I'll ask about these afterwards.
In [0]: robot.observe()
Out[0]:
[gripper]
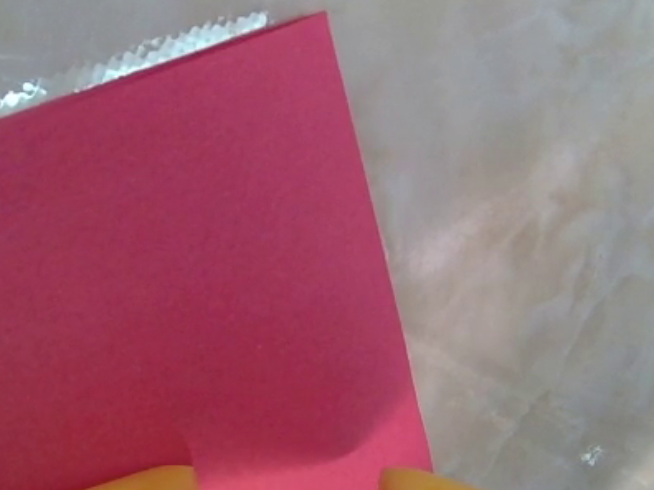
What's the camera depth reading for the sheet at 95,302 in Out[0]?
From the look of it, the sheet at 95,302 in Out[0] is 76mm from the camera.
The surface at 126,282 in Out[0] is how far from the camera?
The estimated depth of the surface at 126,282 in Out[0] from the camera is 78mm.
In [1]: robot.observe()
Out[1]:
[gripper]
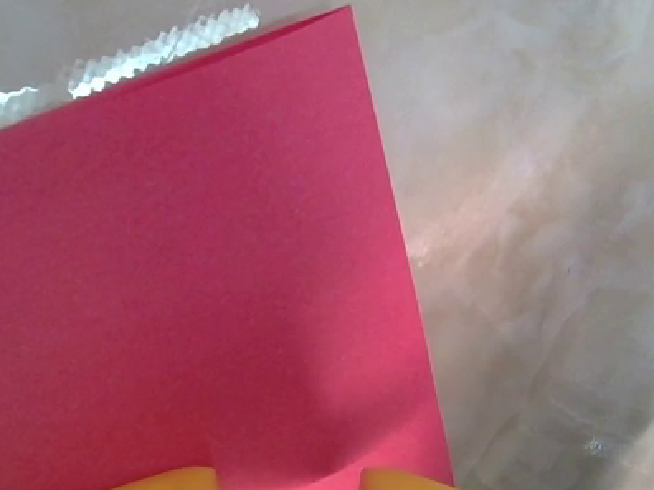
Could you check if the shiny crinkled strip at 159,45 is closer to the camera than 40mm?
No
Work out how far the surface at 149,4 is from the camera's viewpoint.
The picture puts the surface at 149,4 at a depth of 71mm.
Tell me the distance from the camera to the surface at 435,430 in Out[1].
The picture puts the surface at 435,430 in Out[1] at a depth of 117mm.
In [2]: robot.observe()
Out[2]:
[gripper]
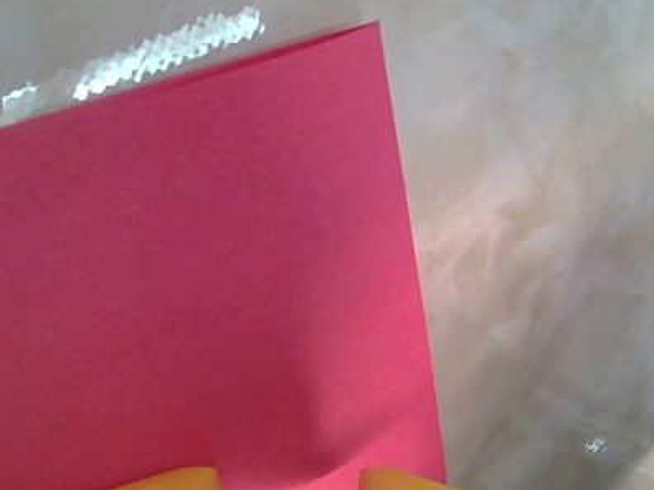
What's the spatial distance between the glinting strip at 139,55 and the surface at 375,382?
The glinting strip at 139,55 and the surface at 375,382 sit about 62mm from each other.
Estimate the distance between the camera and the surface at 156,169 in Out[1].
The distance between the camera and the surface at 156,169 in Out[1] comes out to 75mm.
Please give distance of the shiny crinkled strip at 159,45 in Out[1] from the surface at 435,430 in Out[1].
As the crow flies, the shiny crinkled strip at 159,45 in Out[1] to the surface at 435,430 in Out[1] is 81mm.
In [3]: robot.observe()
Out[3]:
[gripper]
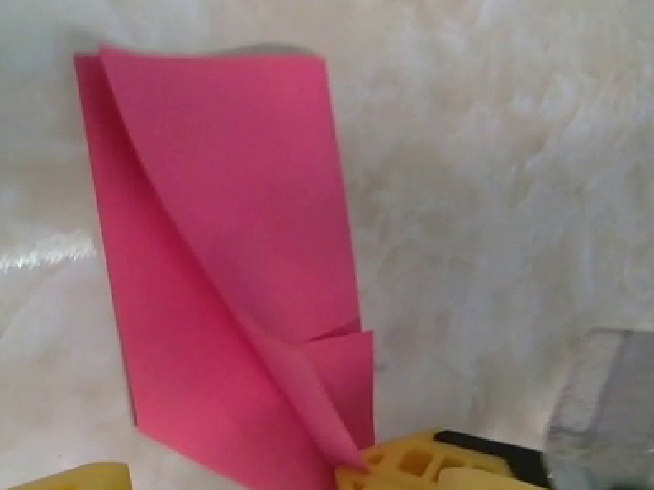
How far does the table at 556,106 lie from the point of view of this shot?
The table at 556,106 has a depth from the camera of 353mm.
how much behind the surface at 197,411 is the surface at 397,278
Seen from the camera, the surface at 397,278 lies further off than the surface at 197,411 by about 67mm.
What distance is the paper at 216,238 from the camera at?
The estimated depth of the paper at 216,238 from the camera is 196mm.
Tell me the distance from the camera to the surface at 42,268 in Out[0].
The distance between the lens and the surface at 42,268 in Out[0] is 71mm.
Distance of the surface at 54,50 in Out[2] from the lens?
The estimated depth of the surface at 54,50 in Out[2] from the camera is 66mm.
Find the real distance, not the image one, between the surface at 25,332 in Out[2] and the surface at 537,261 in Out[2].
The estimated distance from the surface at 537,261 in Out[2] to the surface at 25,332 in Out[2] is 92mm.
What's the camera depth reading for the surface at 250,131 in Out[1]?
The scene depth at the surface at 250,131 in Out[1] is 82mm.
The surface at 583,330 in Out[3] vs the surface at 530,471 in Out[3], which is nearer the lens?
Between the surface at 583,330 in Out[3] and the surface at 530,471 in Out[3], the one that comes first in depth is the surface at 530,471 in Out[3].
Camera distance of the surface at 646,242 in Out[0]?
Along the camera's viewing axis, the surface at 646,242 in Out[0] is 150mm out.
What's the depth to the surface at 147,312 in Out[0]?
The depth of the surface at 147,312 in Out[0] is 81mm.
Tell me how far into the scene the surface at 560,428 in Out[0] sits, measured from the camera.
Looking through the camera, the surface at 560,428 in Out[0] is about 147mm away.
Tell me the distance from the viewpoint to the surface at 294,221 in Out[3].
From where the picture was taken, the surface at 294,221 in Out[3] is about 219mm away.
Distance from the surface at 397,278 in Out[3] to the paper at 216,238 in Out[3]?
The Euclidean distance from the paper at 216,238 in Out[3] to the surface at 397,278 in Out[3] measures 89mm.
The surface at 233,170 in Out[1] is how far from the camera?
The distance between the camera and the surface at 233,170 in Out[1] comes out to 82mm.
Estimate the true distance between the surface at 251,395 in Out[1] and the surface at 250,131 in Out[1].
From the surface at 251,395 in Out[1] to the surface at 250,131 in Out[1] it is 36mm.
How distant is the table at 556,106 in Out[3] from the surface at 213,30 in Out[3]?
The estimated distance from the table at 556,106 in Out[3] to the surface at 213,30 in Out[3] is 220mm.
